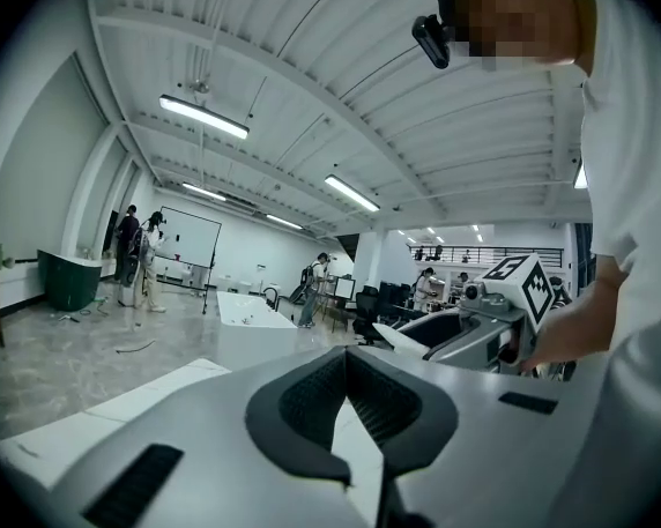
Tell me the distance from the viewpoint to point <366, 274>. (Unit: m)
4.579
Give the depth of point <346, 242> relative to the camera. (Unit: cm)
507.3
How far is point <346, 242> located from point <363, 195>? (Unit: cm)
218.6
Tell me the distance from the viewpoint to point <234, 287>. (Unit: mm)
4884
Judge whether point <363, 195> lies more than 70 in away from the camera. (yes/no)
Yes
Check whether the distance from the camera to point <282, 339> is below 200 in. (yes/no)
Yes
